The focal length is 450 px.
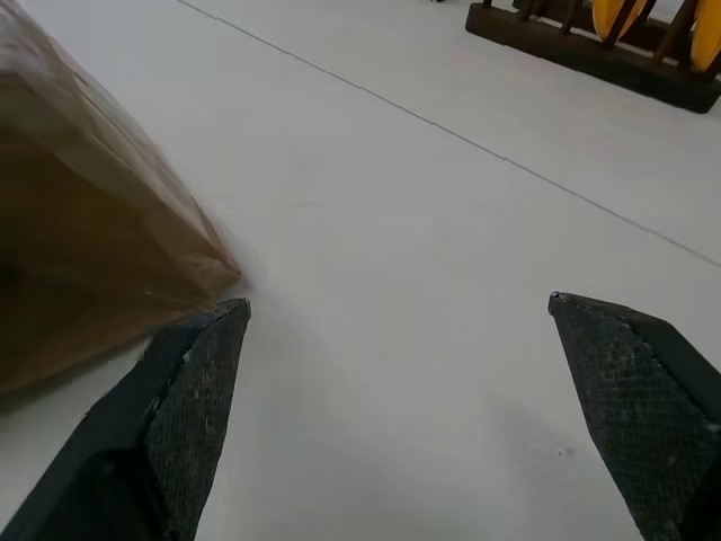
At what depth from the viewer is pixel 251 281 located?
0.185 metres

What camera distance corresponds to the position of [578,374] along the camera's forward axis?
0.304ft

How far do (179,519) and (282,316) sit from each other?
0.110m

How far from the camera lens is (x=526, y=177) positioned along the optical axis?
253 mm

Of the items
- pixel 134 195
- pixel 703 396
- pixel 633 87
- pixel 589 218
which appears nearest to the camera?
pixel 703 396

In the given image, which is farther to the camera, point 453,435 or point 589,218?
point 589,218

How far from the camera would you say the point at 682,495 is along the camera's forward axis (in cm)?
6.2

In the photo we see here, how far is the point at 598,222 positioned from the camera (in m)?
0.232

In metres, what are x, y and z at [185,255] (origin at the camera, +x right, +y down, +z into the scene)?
(-0.056, -0.005, 0.148)

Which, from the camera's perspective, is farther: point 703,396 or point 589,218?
point 589,218

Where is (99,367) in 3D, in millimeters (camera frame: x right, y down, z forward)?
(-89, 34, 154)

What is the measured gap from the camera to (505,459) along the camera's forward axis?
0.134 meters

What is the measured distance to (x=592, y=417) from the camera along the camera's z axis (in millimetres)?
86

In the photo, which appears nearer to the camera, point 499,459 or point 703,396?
point 703,396

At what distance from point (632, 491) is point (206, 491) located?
0.072 metres

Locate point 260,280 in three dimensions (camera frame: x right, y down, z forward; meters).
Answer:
(-0.039, 0.004, 0.186)

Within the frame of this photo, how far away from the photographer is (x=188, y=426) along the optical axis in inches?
2.73

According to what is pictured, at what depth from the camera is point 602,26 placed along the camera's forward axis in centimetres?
33.9

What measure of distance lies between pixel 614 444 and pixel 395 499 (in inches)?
2.75

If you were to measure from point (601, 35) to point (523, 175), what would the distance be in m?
0.185

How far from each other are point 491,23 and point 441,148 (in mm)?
187

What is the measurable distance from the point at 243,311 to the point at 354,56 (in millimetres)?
293

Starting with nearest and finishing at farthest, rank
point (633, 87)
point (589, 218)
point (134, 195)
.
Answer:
1. point (134, 195)
2. point (589, 218)
3. point (633, 87)
